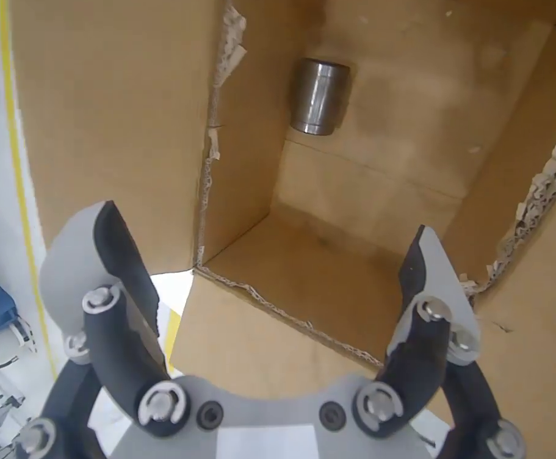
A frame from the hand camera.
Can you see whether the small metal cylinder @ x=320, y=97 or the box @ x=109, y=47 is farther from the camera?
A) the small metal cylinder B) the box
A) the small metal cylinder
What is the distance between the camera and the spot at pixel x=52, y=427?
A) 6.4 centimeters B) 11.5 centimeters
A) 6.4 centimeters
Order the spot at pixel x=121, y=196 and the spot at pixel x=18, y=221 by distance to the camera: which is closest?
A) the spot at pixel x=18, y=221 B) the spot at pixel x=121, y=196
B) the spot at pixel x=121, y=196
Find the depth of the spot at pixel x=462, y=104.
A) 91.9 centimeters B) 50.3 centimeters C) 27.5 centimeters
C) 27.5 centimeters
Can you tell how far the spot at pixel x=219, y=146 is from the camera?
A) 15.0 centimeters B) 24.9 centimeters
B) 24.9 centimeters
